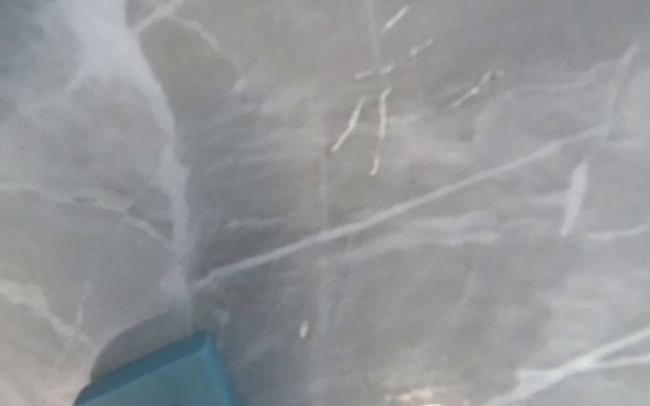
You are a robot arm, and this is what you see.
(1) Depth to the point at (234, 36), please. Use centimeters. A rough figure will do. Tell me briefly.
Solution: Relative to the camera, the point at (234, 36) sits at a depth of 8 centimeters.
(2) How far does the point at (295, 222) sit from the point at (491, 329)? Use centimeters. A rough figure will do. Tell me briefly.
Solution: The distance from the point at (491, 329) to the point at (295, 222) is 4 centimeters.
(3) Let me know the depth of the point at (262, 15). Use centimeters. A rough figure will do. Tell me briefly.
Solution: The range from the camera to the point at (262, 15) is 8 centimeters.
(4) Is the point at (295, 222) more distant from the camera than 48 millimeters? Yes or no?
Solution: yes
